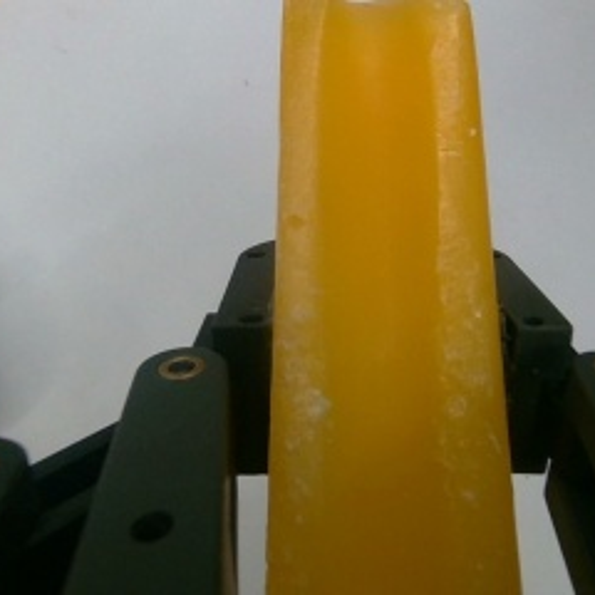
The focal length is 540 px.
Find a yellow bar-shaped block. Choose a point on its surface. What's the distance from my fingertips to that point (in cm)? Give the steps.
Where the fingertips would meet: at (358, 274), depth ≈ 10.8 cm
Yellow bar-shaped block: at (390, 492), depth ≈ 6.9 cm
Ahead = object depth − fingertip depth = 6.9 − 10.8 = -3.9 cm
Right of the fingertips ≈ 0.2 cm
Down from the fingertips ≈ 3.0 cm
Distance = √(ahead² + right² + down²) = √((-3.9)² + 0.2² + 3.0²) = 4.9 cm
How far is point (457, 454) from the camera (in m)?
0.070
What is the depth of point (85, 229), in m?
0.251
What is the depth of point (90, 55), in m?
0.293
